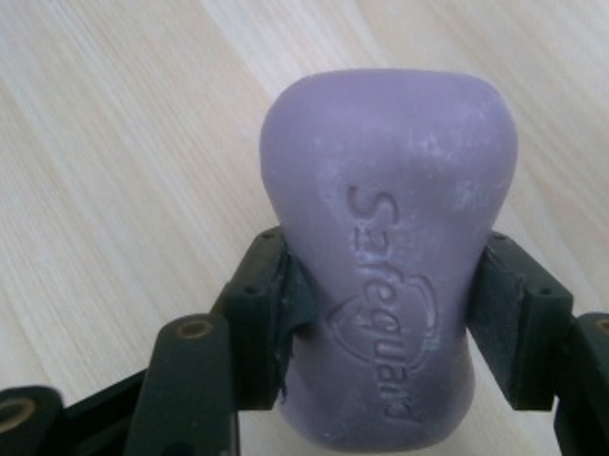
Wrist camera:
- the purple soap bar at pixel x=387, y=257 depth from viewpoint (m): 0.073
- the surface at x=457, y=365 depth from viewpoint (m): 0.082
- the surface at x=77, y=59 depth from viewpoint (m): 0.173
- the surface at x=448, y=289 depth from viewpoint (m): 0.077
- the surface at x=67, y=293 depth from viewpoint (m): 0.157
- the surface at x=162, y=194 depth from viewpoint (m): 0.161
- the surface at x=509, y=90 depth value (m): 0.160
